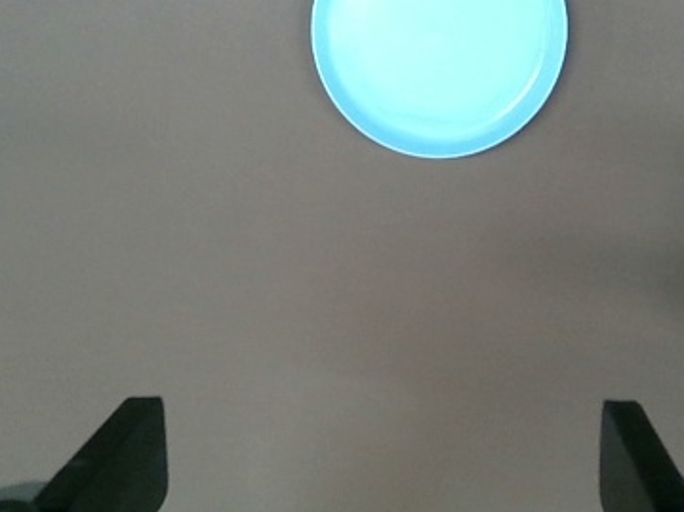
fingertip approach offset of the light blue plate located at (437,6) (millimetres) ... 394
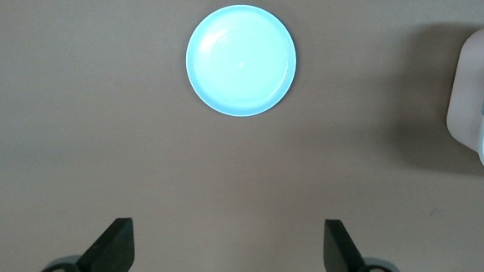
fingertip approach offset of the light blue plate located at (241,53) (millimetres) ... 402
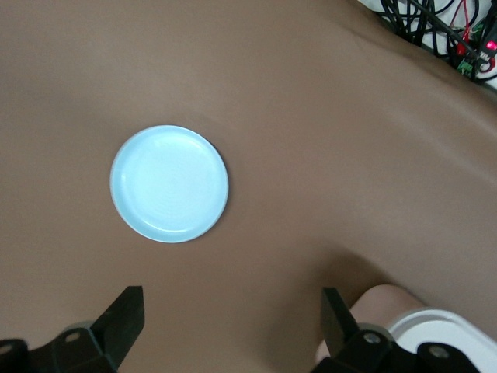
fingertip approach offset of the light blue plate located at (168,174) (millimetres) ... 326
